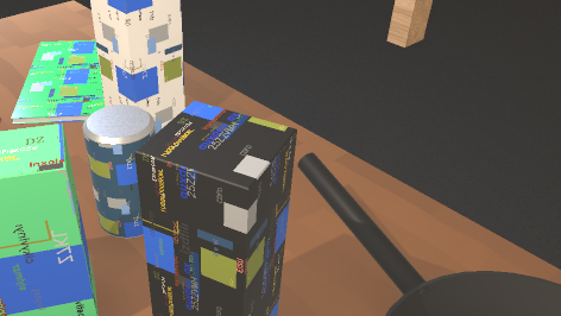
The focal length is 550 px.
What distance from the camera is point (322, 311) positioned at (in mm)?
488

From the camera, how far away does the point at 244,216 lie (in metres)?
0.301

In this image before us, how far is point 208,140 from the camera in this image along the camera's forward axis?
32.3cm

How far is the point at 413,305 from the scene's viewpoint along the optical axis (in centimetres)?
45.6

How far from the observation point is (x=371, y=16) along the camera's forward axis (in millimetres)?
2852

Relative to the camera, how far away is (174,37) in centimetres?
62.0

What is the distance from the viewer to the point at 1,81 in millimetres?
789

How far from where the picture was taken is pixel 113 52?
23.87 inches

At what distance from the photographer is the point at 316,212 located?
598mm
